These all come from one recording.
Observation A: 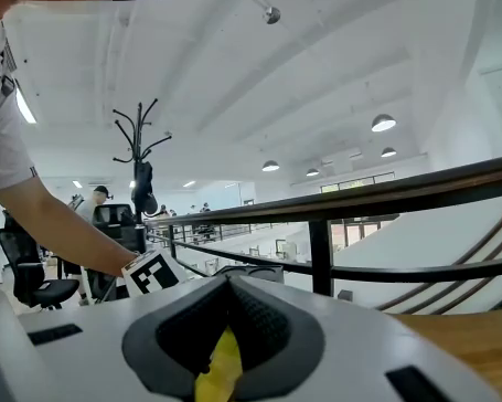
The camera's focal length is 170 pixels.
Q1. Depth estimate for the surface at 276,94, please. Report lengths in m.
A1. 4.19

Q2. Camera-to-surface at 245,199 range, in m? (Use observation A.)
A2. 7.39

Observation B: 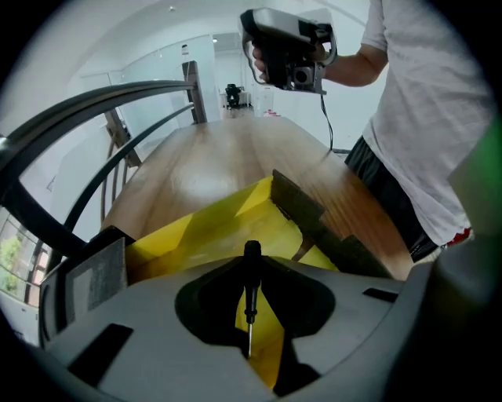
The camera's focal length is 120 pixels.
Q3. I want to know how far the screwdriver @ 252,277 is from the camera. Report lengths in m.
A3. 0.10

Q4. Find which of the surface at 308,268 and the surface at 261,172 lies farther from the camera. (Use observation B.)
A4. surface at 261,172

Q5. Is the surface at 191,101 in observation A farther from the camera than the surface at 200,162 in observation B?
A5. Yes.

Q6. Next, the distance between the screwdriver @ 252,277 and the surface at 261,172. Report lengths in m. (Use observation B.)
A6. 0.18

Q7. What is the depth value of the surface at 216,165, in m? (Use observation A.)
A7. 6.09

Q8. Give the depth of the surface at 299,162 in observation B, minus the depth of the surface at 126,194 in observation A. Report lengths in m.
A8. -4.66

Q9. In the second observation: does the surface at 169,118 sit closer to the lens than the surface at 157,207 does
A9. No.

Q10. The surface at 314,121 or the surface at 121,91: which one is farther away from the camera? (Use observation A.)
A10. surface at 314,121

